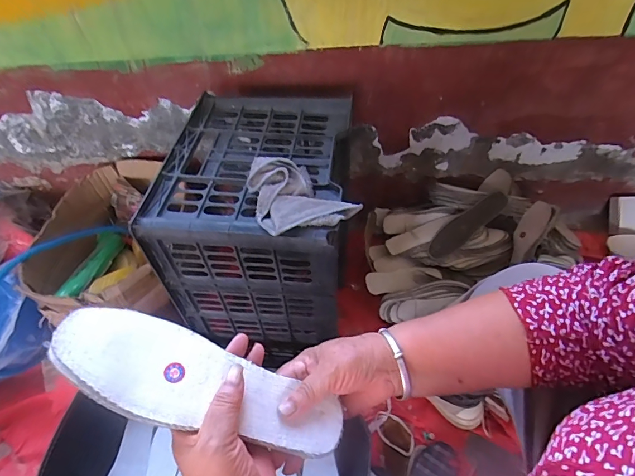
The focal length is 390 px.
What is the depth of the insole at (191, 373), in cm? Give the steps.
Edge pixels: (51, 338), (341, 434)
Real size ~ 24.1 cm
Size in pixels = sqrt((341 - 51)**2 + (434 - 338)**2) = 305 px
Distance from the camera = focal length * real size / size in pixels = 390 * 24.1 / 305 = 30.8 cm
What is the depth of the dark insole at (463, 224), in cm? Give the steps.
Edge pixels: (430, 255), (503, 193)
Real size ~ 23.3 cm
Size in pixels = sqrt((503 - 430)**2 + (255 - 193)**2) = 96 px
Distance from the camera = focal length * real size / size in pixels = 390 * 23.3 / 96 = 94.7 cm
